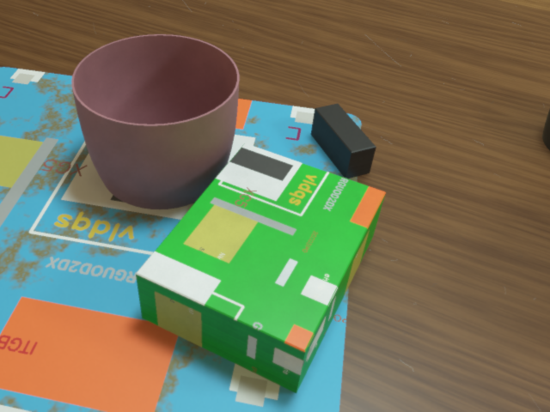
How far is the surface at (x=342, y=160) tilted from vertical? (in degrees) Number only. 0
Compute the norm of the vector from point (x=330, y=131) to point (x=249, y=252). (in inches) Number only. 8
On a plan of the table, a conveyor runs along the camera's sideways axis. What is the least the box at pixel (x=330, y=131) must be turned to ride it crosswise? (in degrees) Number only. 29
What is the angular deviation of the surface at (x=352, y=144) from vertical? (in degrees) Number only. 89
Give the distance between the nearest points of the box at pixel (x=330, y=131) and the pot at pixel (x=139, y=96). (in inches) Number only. 3
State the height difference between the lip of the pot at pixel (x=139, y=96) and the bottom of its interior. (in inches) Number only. 4
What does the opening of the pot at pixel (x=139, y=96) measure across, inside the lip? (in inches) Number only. 5
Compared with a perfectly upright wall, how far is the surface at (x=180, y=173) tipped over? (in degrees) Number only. 5
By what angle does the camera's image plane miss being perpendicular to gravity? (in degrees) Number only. 46
